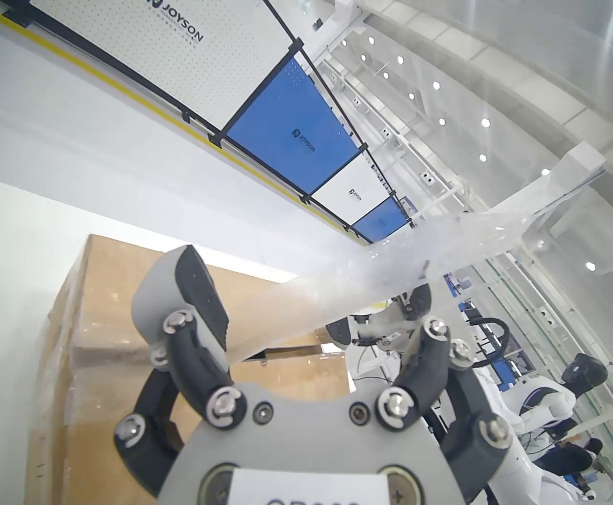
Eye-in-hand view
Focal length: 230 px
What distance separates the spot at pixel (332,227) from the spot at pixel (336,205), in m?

The distance is about 0.375 m.

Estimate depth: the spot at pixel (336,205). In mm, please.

About 3847 mm.

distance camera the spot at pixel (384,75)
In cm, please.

Depth: 904.5 cm.

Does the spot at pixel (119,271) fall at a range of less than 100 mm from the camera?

nope

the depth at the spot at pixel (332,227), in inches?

154.7 in from the camera.

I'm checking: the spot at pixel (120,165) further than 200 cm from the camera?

nope

